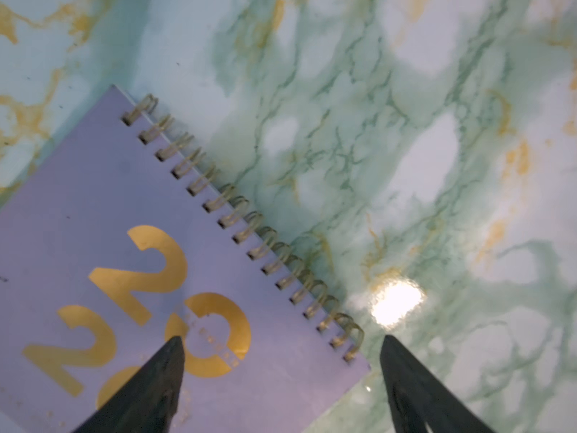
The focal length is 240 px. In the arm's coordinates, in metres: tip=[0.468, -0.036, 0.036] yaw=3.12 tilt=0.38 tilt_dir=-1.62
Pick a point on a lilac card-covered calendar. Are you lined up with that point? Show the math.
Lilac card-covered calendar: at (119, 257)
Where the gripper would land: (276, 323)
Error right in the picture ≈ -0.073 m
Error up in the picture ≈ 0.028 m
Picture right, in the arm's axes = (cos(yaw), sin(yaw)) = (cos(3.12), sin(3.12)) = (-1.000, 0.022)
Picture up, in the arm's axes = (-sin(yaw), cos(yaw)) = (-0.022, -1.000)
Move = error right × picture right + error up × picture up = -0.073 × (-1.000, 0.022) + 0.028 × (-0.022, -1.000) = (0.072, -0.030) m
Goal = tip + move = (0.468, -0.036) + (0.072, -0.030) = (0.540, -0.066) m
Distance to move = √(0.072² + (-0.030)²) = 0.078 m
Lined up (within 0.02 m)? 0.078 ≥ 0.02, so no
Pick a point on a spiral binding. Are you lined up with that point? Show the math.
Spiral binding: at (280, 248)
Where the gripper would land: (276, 323)
Error right in the picture ≈ 0.001 m
Error up in the picture ≈ 0.033 m
Picture right, in the arm's axes = (cos(yaw), sin(yaw)) = (cos(3.12), sin(3.12)) = (-1.000, 0.022)
Picture up, in the arm's axes = (-sin(yaw), cos(yaw)) = (-0.022, -1.000)
Move = error right × picture right + error up × picture up = 0.001 × (-1.000, 0.022) + 0.033 × (-0.022, -1.000) = (-0.002, -0.033) m
Goal = tip + move = (0.468, -0.036) + (-0.002, -0.033) = (0.466, -0.069) m
Distance to move = √((-0.002)² + (-0.033)²) = 0.033 m
Lined up (within 0.02 m)? 0.033 ≥ 0.02, so no
